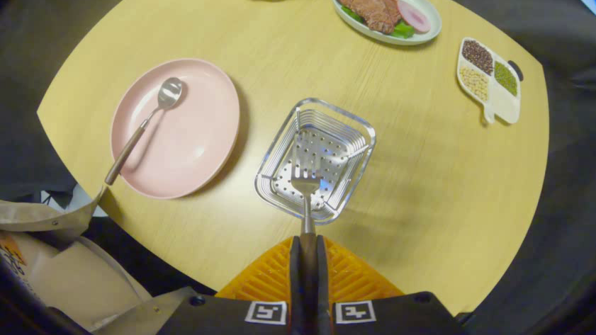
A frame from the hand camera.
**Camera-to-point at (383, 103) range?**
30.5 centimetres

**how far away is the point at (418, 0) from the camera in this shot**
29.6 centimetres

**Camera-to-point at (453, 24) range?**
31.0 centimetres

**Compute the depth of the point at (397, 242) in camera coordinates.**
29.0 centimetres

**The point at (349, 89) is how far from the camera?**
30.8 centimetres

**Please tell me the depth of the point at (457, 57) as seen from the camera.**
30.3 centimetres

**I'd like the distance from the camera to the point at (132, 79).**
31.9 centimetres

